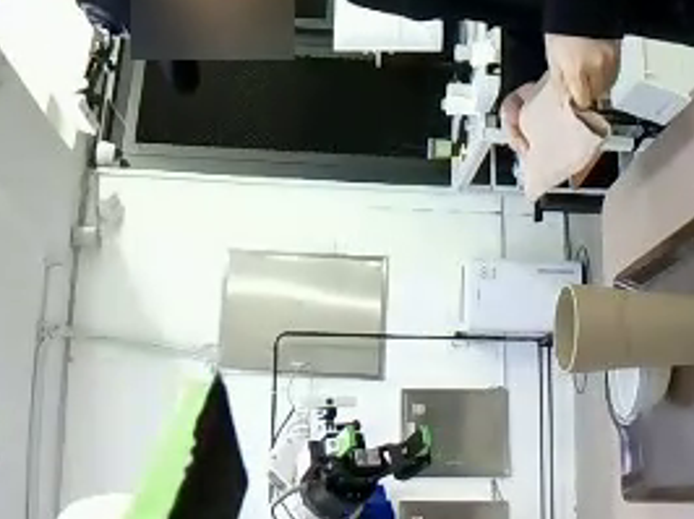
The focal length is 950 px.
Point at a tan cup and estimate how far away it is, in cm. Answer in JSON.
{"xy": [606, 327], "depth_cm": 83.9}
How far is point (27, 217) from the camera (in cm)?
321.3
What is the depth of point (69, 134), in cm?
383.6
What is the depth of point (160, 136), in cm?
430.4
